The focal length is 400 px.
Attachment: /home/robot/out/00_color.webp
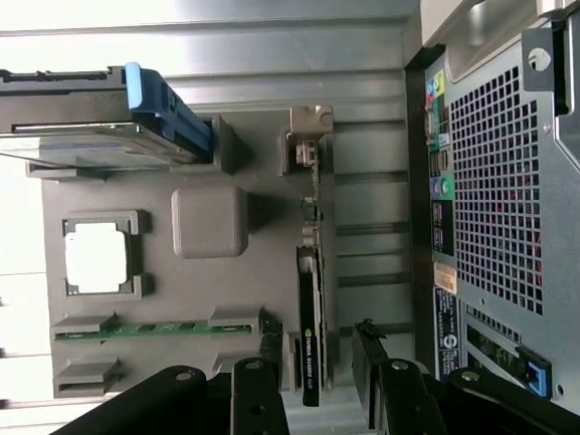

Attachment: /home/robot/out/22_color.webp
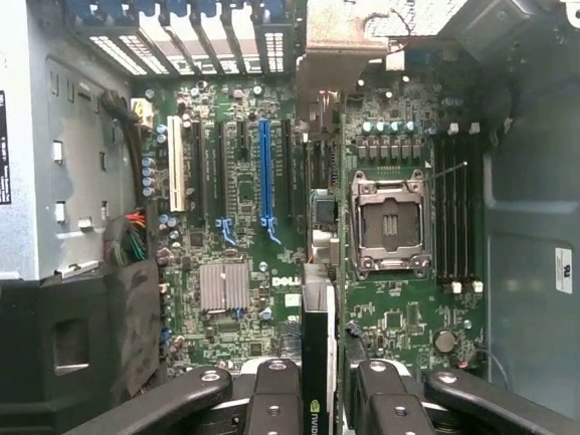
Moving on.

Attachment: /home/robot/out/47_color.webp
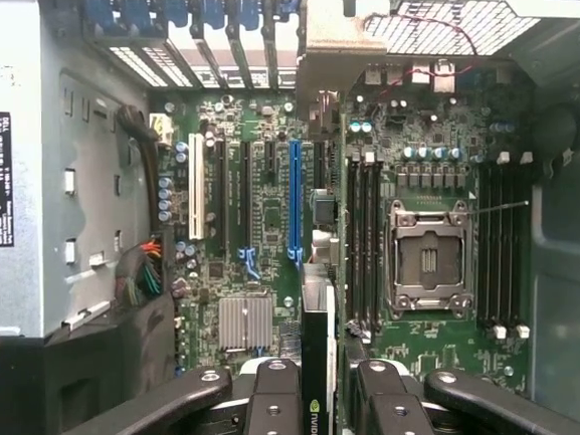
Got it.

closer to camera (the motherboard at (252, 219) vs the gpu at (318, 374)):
The gpu
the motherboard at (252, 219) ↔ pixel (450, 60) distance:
20cm
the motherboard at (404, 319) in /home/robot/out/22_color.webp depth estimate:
38cm
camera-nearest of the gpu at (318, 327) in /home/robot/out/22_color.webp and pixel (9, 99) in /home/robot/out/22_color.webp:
The gpu at (318, 327) in /home/robot/out/22_color.webp
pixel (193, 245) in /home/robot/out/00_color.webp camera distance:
16cm
